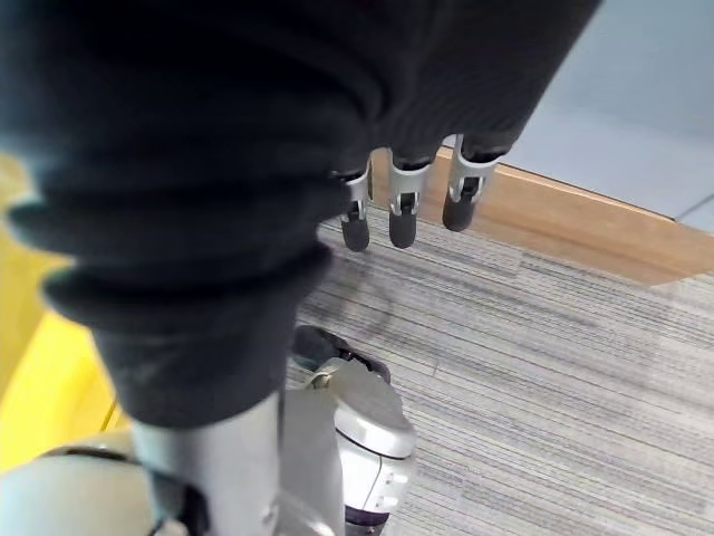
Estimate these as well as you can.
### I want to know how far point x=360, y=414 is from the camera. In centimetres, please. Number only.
25.7

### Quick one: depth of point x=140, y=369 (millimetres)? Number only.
65

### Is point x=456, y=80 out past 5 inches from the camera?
no

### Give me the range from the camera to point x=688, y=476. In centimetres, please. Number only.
50.9

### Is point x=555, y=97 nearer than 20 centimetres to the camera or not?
no

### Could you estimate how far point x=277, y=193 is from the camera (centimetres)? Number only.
6.1

